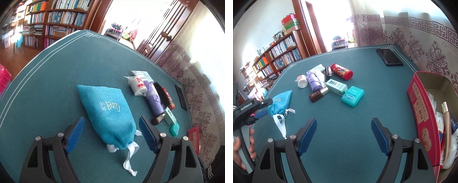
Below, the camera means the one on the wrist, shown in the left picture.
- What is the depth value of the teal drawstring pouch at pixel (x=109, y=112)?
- The depth is 5.3in.
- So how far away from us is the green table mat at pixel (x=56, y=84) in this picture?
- 6.5in, roughly.
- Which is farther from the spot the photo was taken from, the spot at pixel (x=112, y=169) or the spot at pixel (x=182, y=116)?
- The more distant is the spot at pixel (x=182, y=116).
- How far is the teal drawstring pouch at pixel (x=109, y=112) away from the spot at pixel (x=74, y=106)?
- It comes to 2.9in.
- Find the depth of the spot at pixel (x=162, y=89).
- The depth is 10.5in.
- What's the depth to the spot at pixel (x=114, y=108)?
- Approximately 5.7in.
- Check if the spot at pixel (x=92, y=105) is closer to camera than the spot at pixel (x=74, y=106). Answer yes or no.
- yes
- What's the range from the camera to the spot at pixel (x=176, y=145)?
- About 2.1in.
